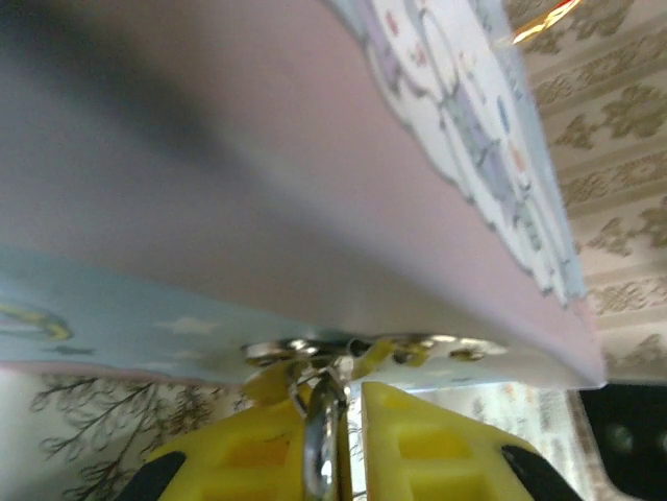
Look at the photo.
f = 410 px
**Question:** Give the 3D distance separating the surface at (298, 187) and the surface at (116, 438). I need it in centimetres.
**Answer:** 6.9 centimetres

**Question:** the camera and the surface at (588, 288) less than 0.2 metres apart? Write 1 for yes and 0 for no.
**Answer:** 0

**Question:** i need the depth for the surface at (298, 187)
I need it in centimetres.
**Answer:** 3.5 centimetres

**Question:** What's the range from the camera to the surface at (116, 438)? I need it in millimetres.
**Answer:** 76 millimetres

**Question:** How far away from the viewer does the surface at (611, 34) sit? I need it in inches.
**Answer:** 20.1 inches

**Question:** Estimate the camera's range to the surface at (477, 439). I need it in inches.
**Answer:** 2.5 inches

